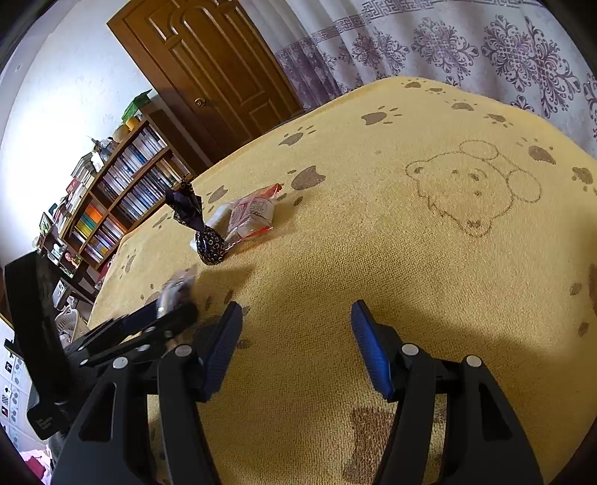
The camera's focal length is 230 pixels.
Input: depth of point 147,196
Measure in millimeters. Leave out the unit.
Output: 1441
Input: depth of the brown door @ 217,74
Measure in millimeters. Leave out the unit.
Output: 1141
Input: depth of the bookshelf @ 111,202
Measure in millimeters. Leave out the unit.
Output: 1372
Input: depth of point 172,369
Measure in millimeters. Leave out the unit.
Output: 63
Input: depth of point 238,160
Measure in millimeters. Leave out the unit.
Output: 395
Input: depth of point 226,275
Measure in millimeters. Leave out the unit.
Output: 204
